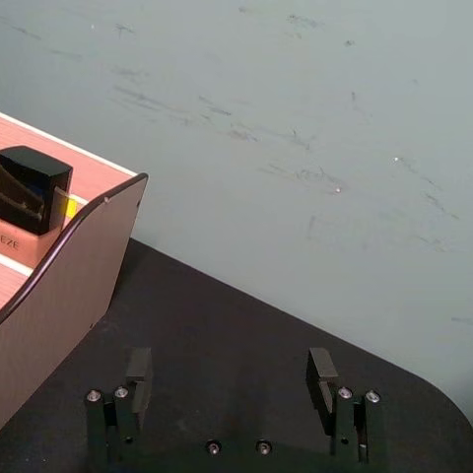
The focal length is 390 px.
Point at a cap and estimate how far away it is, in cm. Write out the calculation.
Location: (30, 179)
Endpoints: (23, 229), (35, 150)
Size in pixels = sqrt((35 - 23)**2 + (229 - 150)**2) = 80 px
True size ~ 4.8 cm
Distance from the camera = focal length * true size / size in pixels = 390 * 4.8 / 80 = 23.4 cm
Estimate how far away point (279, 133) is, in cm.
40.7
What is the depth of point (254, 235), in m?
0.456
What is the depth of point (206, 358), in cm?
34.5
